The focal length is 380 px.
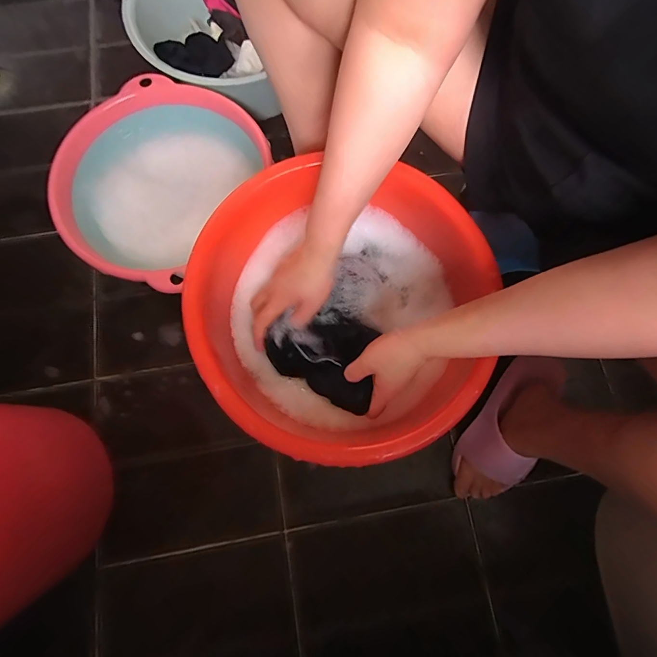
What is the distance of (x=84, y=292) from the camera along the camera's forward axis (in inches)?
29.30

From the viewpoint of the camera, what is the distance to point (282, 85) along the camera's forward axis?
442 millimetres

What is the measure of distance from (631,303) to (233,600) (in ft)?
2.545

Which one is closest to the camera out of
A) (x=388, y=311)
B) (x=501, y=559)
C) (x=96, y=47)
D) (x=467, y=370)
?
(x=467, y=370)

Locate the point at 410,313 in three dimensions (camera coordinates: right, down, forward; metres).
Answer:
(0.114, -0.021, 0.513)

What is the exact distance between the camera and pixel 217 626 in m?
0.678

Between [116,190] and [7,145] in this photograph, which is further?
[7,145]

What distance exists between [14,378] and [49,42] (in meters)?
0.809

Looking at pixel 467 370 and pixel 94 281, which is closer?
pixel 467 370

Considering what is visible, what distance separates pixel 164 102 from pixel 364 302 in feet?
1.754

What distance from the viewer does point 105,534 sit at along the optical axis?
657 mm

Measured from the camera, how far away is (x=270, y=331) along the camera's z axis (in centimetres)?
47.8

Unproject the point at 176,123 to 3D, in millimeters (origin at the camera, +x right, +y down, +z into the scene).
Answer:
(-277, -378, 688)

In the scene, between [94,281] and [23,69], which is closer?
[94,281]

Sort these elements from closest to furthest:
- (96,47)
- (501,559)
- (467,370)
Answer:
(467,370) < (501,559) < (96,47)

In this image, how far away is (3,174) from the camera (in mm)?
772

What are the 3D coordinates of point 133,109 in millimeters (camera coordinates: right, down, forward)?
(-346, -392, 671)

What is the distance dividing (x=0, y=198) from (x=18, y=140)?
0.508 ft

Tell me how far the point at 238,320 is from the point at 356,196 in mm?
232

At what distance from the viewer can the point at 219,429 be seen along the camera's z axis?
0.703 meters

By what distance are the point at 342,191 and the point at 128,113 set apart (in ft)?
1.742

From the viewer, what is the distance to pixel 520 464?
0.571 metres

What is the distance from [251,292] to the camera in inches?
20.58
